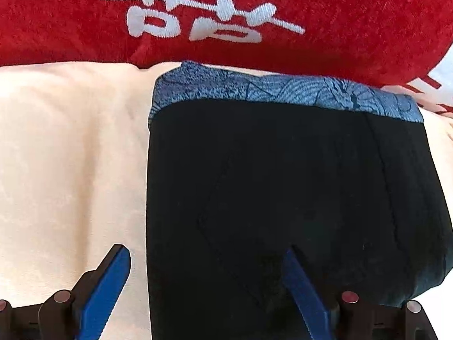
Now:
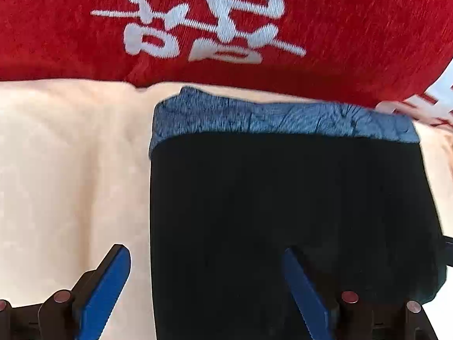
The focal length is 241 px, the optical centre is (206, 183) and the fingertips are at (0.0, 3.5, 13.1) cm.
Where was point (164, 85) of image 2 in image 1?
[166, 64]
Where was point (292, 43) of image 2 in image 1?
[290, 21]
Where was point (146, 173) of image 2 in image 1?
[145, 144]
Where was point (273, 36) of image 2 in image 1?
[271, 15]
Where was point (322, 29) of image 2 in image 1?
[319, 8]
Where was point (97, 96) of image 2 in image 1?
[99, 75]
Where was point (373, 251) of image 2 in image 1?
[376, 226]
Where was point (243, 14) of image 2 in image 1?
out of view
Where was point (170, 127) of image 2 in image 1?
[169, 96]
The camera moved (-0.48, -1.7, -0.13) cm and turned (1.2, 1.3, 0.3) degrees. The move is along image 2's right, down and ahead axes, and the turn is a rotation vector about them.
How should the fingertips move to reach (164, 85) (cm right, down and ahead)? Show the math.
Same point in image 1: (166, 64)
Lens distortion: too large to triangulate
Depth by eye ≈ 21.2 cm
Right of the camera ≈ -3.9 cm
Down from the camera ≈ -9.3 cm
From the fingertips = (right, down, depth) - fingertips = (-3.9, -9.3, 21.2) - (0.0, 3.5, 13.1) = (-3.9, -12.8, 8.1) cm
Would closing now pinch that exact spot? no
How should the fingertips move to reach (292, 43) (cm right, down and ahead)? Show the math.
Same point in image 1: (290, 21)
Lens distortion: too large to triangulate
Depth by eye ≈ 16.8 cm
Right of the camera ≈ 7.2 cm
Down from the camera ≈ -11.7 cm
From the fingertips = (right, down, depth) - fingertips = (7.2, -11.7, 16.8) - (0.0, 3.5, 13.1) = (7.2, -15.2, 3.7) cm
Would closing now pinch that exact spot? no
